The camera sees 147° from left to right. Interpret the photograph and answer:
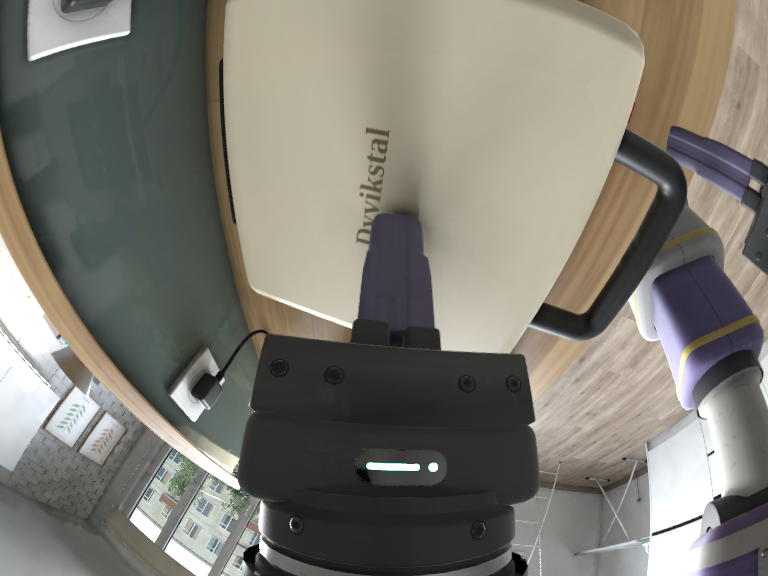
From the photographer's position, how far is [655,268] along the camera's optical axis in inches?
13.54

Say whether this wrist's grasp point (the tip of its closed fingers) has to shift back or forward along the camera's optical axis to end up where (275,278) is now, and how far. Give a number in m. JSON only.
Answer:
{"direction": "forward", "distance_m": 0.051}

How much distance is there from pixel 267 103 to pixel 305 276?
0.096 metres

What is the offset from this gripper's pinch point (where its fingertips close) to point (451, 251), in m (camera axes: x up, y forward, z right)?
(-0.009, 0.000, 0.025)

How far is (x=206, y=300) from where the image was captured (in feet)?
1.075

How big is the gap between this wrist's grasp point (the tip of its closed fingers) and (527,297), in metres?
0.069

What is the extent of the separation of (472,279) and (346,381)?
0.088 meters

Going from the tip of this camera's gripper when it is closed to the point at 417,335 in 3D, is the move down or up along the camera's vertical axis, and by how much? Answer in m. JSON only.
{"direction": "down", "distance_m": 0.039}

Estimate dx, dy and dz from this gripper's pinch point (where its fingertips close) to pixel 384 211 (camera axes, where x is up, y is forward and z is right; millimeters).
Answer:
(8, -1, -5)

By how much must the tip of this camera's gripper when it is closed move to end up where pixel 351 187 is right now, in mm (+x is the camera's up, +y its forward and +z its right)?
(18, -4, -19)

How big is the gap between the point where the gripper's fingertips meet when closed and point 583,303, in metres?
0.208

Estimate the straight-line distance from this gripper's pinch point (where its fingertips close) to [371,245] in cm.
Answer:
2.3

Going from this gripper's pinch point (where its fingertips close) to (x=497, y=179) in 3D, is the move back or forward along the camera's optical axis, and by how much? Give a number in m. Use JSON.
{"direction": "back", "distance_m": 0.026}

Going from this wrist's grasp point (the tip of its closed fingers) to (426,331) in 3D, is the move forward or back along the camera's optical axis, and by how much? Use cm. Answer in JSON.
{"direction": "back", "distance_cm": 4.2}

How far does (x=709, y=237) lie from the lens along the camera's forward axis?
27.4cm

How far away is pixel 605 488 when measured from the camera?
7.609ft

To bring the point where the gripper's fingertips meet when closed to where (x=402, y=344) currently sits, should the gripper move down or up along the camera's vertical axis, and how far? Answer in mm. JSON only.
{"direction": "down", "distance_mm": 42}

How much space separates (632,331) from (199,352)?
1.732 metres

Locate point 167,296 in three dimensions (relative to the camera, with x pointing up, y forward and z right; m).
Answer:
(-0.009, 0.261, -0.229)

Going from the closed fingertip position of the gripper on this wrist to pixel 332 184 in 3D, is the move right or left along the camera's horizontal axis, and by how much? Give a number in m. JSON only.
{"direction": "left", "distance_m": 0.028}
